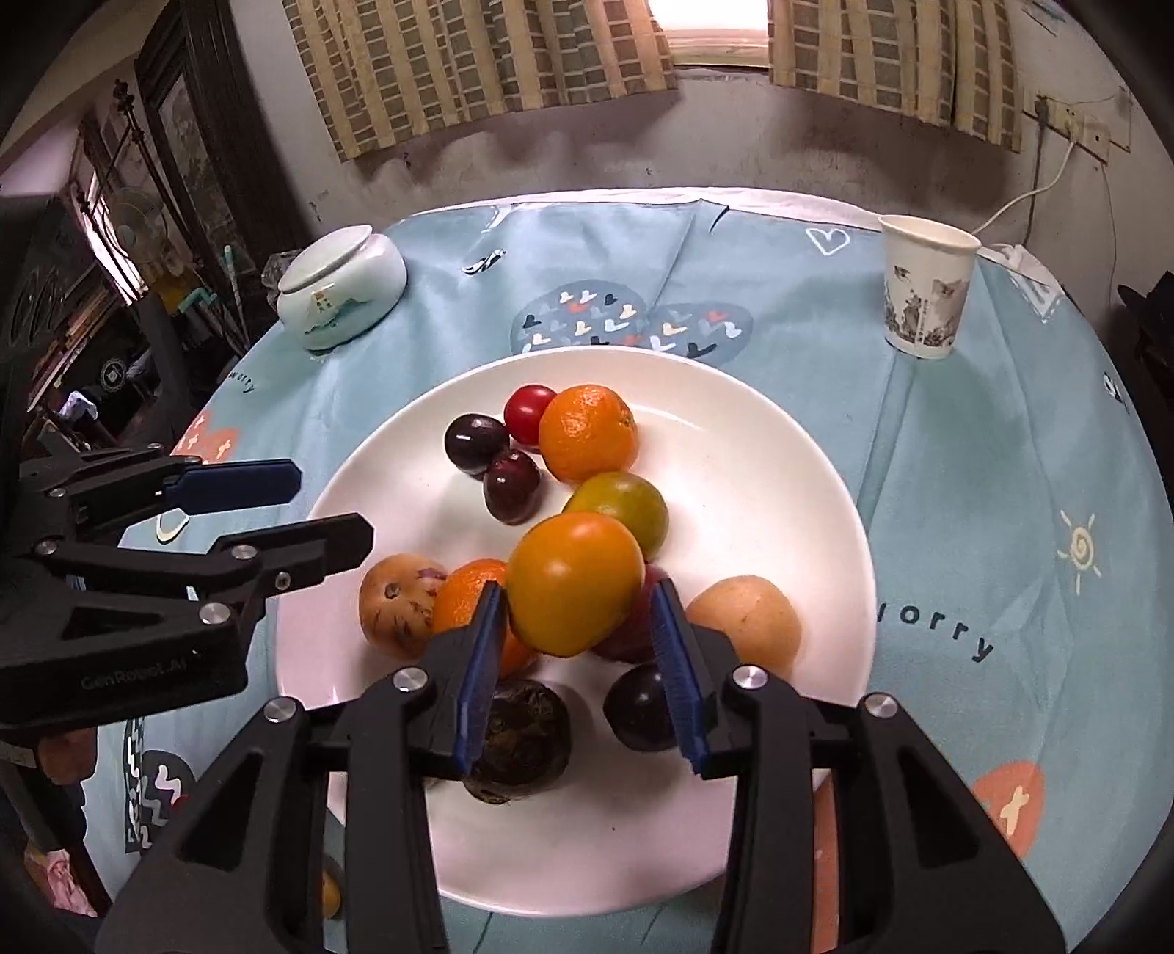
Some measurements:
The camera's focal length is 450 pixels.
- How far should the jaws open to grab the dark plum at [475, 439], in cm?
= 2.9
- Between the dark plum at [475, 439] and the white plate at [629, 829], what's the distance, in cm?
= 17.7
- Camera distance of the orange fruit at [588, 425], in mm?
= 186
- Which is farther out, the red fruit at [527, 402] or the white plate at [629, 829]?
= red fruit
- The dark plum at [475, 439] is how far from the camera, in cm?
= 20.7
